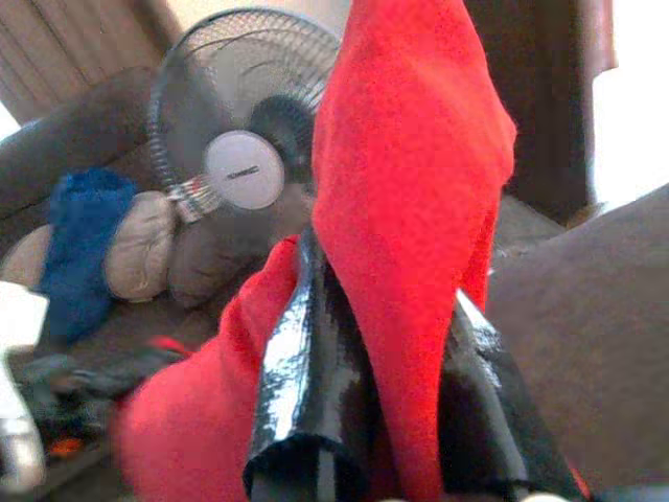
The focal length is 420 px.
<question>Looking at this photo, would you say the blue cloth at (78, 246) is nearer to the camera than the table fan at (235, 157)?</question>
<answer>no</answer>
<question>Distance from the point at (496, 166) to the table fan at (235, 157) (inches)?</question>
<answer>Best guess: 18.8 inches.</answer>
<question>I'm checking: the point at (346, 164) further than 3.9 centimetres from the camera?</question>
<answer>yes</answer>
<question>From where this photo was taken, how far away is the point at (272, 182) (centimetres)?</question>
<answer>Its depth is about 49.5 centimetres.</answer>
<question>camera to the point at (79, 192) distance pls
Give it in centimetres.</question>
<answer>About 87.9 centimetres from the camera.</answer>
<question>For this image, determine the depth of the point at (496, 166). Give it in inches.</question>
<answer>I'd say 2.6 inches.</answer>
